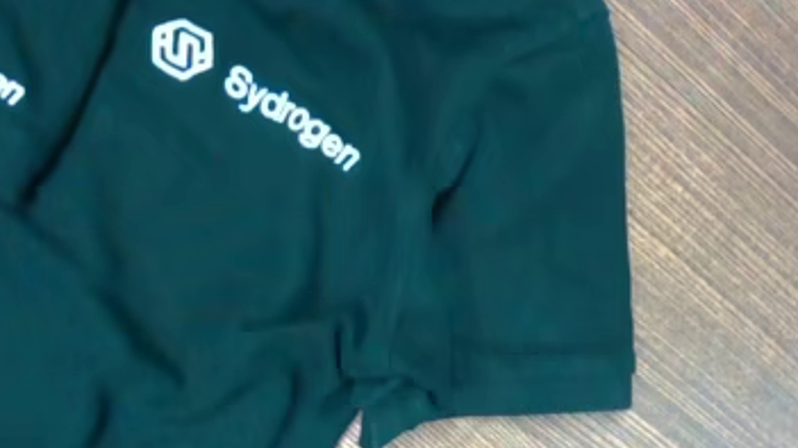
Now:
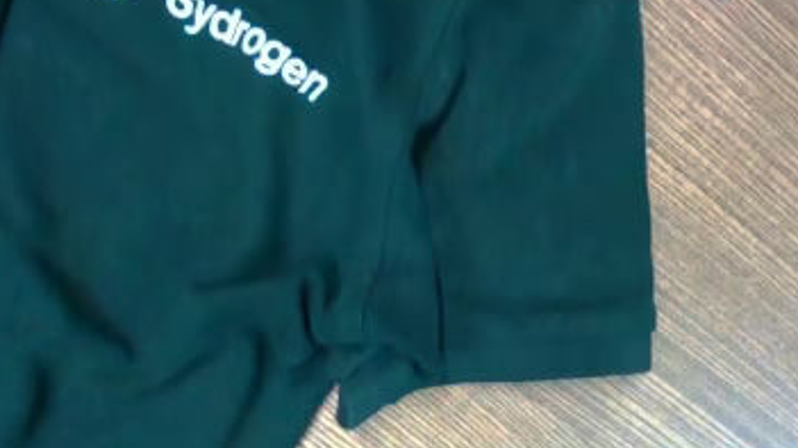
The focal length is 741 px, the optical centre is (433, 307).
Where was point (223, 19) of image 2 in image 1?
[273, 100]
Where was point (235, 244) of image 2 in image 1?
[277, 289]
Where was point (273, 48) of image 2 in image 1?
[315, 126]
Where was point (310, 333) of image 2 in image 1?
[340, 367]
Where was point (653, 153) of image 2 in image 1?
[633, 221]
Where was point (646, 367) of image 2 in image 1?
[627, 405]
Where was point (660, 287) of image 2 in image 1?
[639, 336]
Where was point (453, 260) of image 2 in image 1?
[461, 308]
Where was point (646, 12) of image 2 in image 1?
[627, 103]
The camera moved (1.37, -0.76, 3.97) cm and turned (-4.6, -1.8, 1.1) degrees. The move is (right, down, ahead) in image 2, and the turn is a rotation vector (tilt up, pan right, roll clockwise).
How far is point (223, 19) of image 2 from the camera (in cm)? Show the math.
In image 1: (273, 100)
Lens distortion: small
Corrected for the turn = (273, 100) rotated by (4.6, 1.8, -1.1) degrees = (289, 39)
Disparity in x = 289 - 223 = 66 px
Pixels from centre = 289 - 433 = -144 px
Depth = (focal length · move right - pixels from centre · move ahead) / disparity = (741 · 1.37 - (-144) · 3.97) / 66 = (1015.17 - (-571.68)) / 66 = 1586.85 / 66 = 24.0 cm
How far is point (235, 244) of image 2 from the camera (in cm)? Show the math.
In image 1: (277, 289)
Lens distortion: small
Corrected for the turn = (277, 289) rotated by (4.6, 1.8, -1.1) degrees = (300, 232)
Disparity in x = 300 - 235 = 65 px
Pixels from centre = 300 - 433 = -133 px
Depth = (focal length · move right - pixels from centre · move ahead) / disparity = (741 · 1.37 - (-133) · 3.97) / 65 = (1015.17 - (-528.01)) / 65 = 1543.18 / 65 = 23.7 cm
